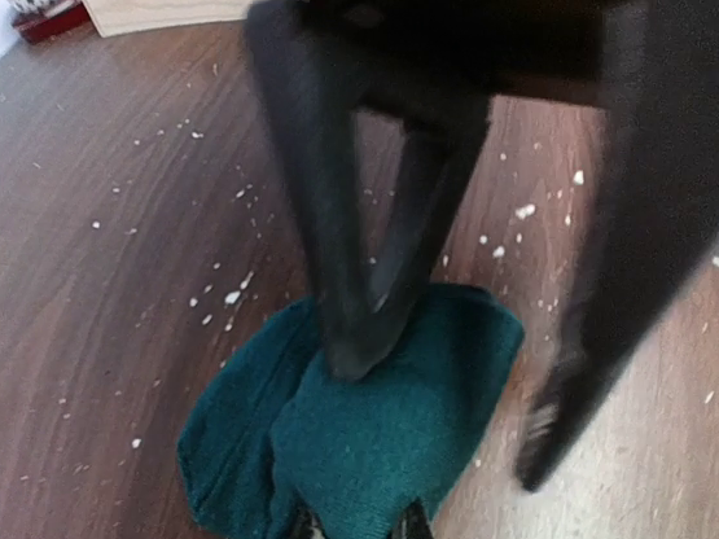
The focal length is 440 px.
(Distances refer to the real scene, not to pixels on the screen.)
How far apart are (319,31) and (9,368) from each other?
18.5 cm

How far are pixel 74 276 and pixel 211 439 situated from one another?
11.0cm

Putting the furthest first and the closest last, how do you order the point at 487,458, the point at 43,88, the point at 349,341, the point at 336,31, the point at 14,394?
the point at 43,88 > the point at 14,394 > the point at 487,458 > the point at 349,341 > the point at 336,31

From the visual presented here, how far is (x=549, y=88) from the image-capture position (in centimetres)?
8.6

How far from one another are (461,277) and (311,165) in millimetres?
83

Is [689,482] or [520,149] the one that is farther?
[520,149]

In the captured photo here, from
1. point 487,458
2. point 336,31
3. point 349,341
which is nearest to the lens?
point 336,31

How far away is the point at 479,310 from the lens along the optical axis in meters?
0.109

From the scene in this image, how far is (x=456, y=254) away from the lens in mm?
148

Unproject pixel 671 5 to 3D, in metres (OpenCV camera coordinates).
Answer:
(0.028, -0.024, 0.028)

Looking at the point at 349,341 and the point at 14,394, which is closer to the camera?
the point at 349,341

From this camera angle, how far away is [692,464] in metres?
0.098

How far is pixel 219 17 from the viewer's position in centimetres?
27.8

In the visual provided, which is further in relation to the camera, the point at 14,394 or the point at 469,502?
the point at 14,394

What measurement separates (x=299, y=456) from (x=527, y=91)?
0.320 ft

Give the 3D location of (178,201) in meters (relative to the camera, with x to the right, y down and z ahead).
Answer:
(-0.080, -0.030, 0.179)

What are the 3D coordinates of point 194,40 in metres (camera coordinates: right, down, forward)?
(-0.116, -0.164, 0.268)

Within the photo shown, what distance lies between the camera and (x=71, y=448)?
0.124 meters

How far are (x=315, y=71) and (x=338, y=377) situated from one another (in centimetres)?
6.3

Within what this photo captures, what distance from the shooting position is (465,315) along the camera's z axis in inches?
4.25

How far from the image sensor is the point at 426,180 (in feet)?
0.344

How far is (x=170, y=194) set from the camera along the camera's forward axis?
18.3 cm
